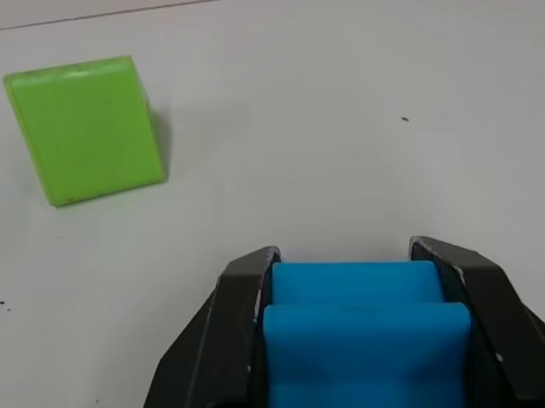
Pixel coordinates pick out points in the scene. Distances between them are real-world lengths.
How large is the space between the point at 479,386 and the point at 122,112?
0.109m

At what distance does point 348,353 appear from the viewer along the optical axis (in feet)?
0.216

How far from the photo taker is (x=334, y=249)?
0.395 feet

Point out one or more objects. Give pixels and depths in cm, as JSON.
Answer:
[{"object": "blue block", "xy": [366, 362], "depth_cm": 6.6}, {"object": "light green block", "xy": [83, 127], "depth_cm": 12.8}]

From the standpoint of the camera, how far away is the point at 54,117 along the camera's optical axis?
12.5cm

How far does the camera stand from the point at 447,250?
8.9 cm

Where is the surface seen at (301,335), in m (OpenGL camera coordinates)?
(0.004, -0.019, -0.066)

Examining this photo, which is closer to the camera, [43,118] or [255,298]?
[255,298]

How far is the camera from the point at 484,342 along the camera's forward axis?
60 millimetres

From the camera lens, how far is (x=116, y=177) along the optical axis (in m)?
0.135

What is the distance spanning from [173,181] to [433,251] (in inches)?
3.26

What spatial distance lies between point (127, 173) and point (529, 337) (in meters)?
0.111

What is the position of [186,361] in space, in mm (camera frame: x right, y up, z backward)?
(-11, -21, -61)

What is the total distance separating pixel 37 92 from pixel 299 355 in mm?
98

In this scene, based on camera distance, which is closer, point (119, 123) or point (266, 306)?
point (266, 306)

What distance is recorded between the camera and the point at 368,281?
8.0 cm

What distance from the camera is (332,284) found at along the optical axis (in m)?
0.079
